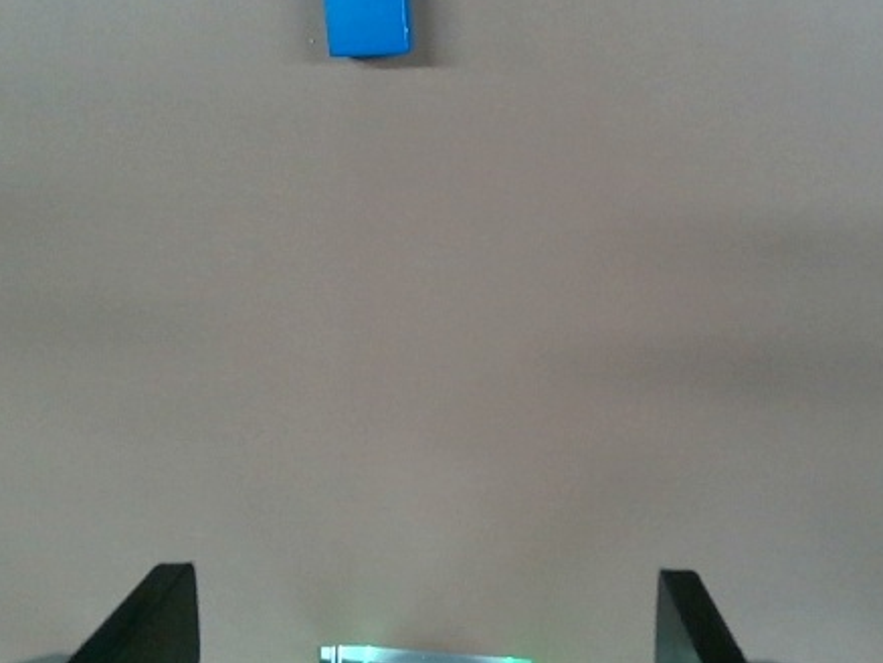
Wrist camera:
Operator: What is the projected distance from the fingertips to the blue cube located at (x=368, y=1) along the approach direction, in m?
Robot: 0.338
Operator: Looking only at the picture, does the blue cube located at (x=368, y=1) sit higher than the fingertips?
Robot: yes
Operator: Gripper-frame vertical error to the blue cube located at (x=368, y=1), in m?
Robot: 0.206 up
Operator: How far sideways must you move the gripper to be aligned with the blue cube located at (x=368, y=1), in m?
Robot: 0.059 left
